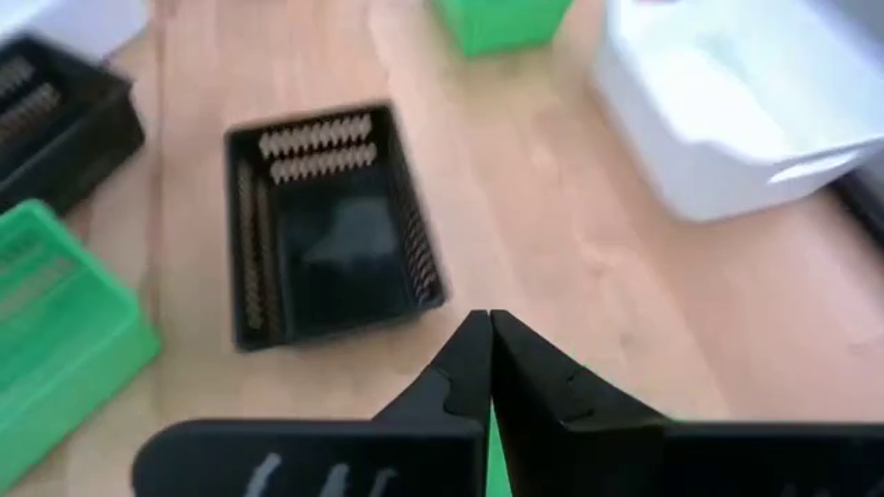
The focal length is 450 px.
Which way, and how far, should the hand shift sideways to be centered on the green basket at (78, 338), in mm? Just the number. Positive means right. -234
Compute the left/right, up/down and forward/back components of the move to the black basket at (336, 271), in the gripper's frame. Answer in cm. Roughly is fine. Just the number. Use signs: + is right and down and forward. [-8, 6, 17]
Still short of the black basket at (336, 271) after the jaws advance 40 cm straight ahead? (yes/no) No.
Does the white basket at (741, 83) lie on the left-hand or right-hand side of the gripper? right
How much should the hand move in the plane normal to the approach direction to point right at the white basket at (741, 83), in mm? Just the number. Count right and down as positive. [238, -57]
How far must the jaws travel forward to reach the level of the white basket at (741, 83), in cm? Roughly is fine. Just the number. 30
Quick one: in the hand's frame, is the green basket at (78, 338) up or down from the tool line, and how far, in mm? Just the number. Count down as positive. 89
